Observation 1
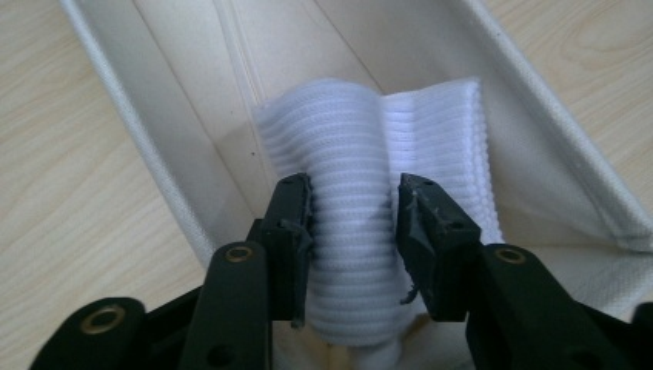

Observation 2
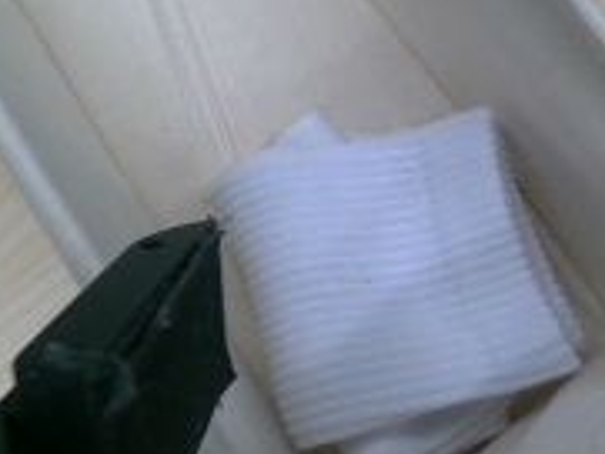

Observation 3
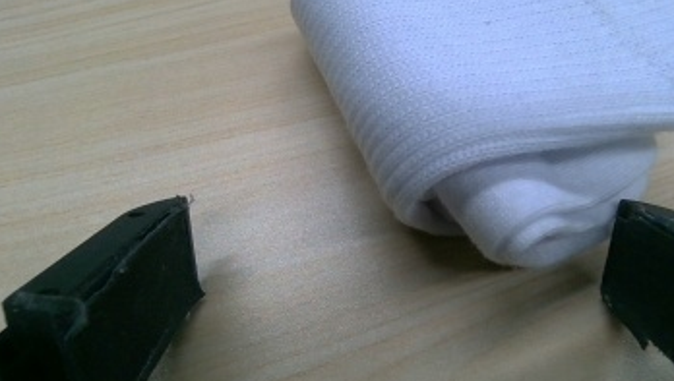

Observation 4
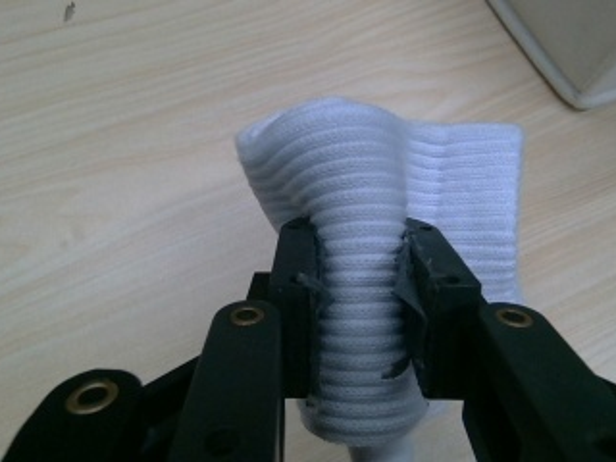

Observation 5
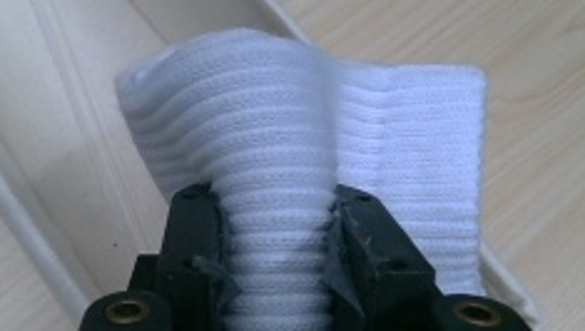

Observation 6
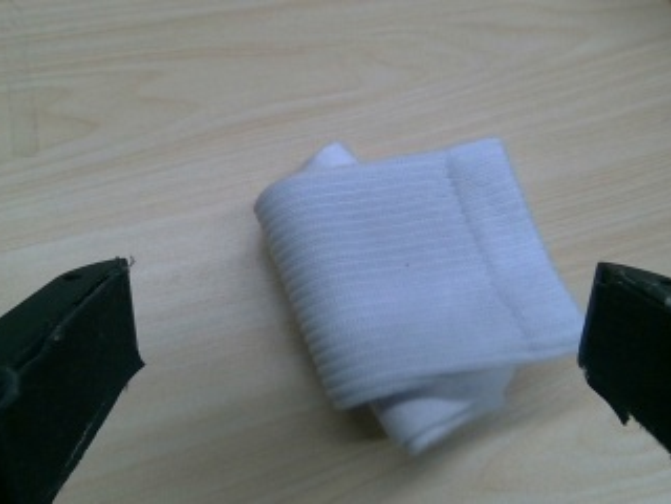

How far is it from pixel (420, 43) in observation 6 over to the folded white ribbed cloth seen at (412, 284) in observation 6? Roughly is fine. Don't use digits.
Six inches.

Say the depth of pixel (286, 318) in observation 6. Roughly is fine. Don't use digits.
Six inches.

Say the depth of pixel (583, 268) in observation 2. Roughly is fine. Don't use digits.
Seven inches.

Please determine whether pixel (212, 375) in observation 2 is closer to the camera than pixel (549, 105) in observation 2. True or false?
True.

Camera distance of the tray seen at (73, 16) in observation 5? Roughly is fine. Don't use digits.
Eleven inches.

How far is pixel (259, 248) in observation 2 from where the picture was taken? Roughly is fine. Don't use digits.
Seven inches.

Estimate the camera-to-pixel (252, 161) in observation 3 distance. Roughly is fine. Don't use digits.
Five inches.

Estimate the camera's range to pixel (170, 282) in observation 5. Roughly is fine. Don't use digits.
Three inches.

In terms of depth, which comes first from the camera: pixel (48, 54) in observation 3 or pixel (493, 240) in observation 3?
Pixel (493, 240) in observation 3.

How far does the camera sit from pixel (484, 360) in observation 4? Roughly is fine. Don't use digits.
Three inches.

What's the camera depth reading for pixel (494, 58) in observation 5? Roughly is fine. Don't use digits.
Thirteen inches.

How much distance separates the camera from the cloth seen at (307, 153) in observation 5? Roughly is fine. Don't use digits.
Four inches.

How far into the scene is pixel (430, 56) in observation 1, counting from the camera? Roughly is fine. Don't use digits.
Five inches.

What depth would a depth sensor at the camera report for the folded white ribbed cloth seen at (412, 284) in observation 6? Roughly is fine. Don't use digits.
Five inches.

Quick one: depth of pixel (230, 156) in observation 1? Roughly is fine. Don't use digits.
Seven inches.

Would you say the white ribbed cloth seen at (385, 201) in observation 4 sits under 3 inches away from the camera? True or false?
False.

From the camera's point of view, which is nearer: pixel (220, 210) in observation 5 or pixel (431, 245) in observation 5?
Pixel (220, 210) in observation 5.

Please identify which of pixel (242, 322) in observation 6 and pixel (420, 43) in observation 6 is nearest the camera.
Pixel (242, 322) in observation 6.

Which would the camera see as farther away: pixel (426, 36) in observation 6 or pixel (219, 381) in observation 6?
Pixel (426, 36) in observation 6.

